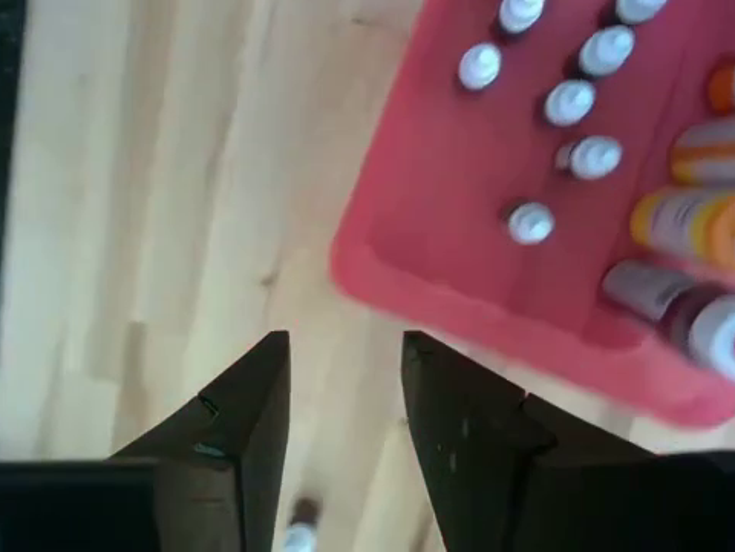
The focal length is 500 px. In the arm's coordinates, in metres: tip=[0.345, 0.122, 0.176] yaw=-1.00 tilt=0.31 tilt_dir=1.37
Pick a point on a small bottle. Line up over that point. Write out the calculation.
Small bottle: pixel (588, 158)
Where the gripper would land: (398, 260)
Offset right in the picture: about 0.085 m
Offset up in the picture: about 0.053 m
Picture right, in the arm's axes = (cos(yaw), sin(yaw)) = (cos(-1.00), sin(-1.00)) = (0.540, -0.841)
Picture up, in the arm's axes = (-sin(yaw), cos(yaw)) = (0.841, 0.540)
Move = offset right * picture right + offset up * picture up = 0.085 * (0.540, -0.841) + 0.053 * (0.841, 0.540) = (0.090, -0.043) m
New position = tip + move = (0.345, 0.122) + (0.090, -0.043) = (0.435, 0.079) m
Distance to move = sqrt(0.090^2 + (-0.043)^2) = 0.100 m
Lined up before moving (within 0.02 m)? 0.100 >= 0.02, so no
